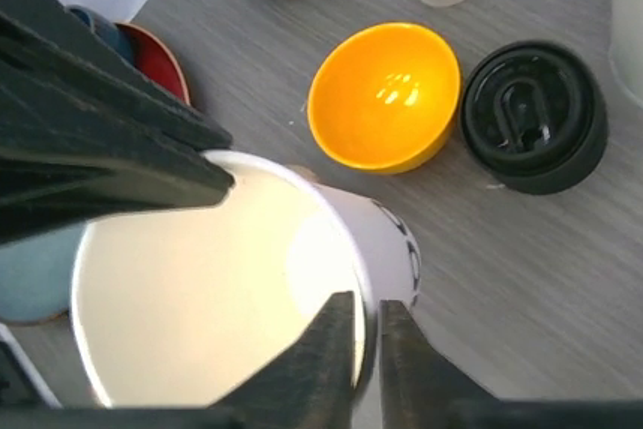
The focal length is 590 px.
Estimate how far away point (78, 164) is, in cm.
11.3
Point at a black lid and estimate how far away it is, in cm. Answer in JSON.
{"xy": [531, 110], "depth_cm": 35.8}
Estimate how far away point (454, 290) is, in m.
0.413
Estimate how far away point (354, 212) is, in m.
0.160
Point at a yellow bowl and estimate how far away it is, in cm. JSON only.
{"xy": [384, 92], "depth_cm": 44.6}
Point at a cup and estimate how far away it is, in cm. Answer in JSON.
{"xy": [188, 297], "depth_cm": 18.7}
